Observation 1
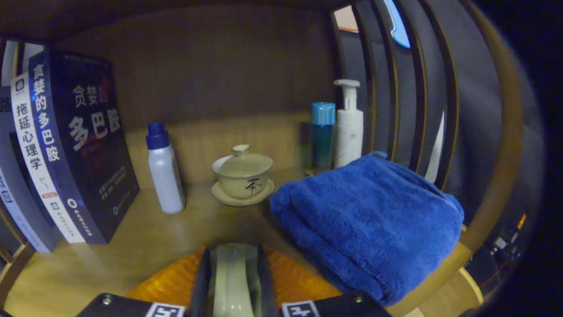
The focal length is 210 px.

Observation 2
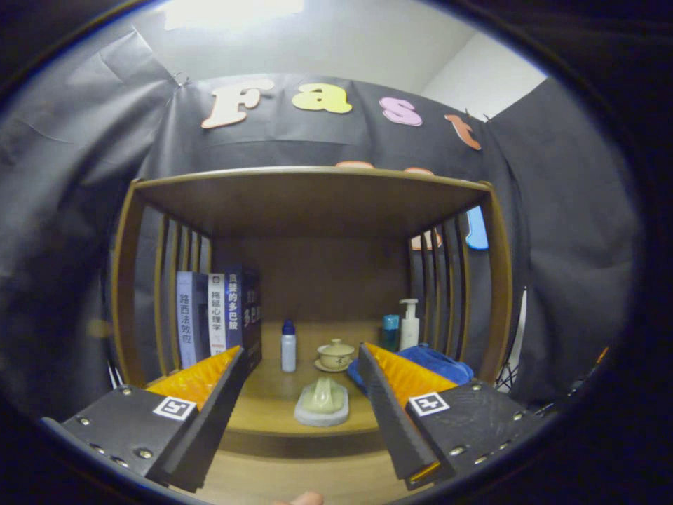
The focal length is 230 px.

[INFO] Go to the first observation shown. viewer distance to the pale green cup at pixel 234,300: 3.5 inches
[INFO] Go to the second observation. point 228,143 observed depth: 24.9 inches
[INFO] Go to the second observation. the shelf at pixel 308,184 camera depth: 11.8 inches
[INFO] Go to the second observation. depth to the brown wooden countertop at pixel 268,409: 10.3 inches
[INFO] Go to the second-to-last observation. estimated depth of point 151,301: 2.2 inches
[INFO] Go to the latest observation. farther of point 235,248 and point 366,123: point 366,123
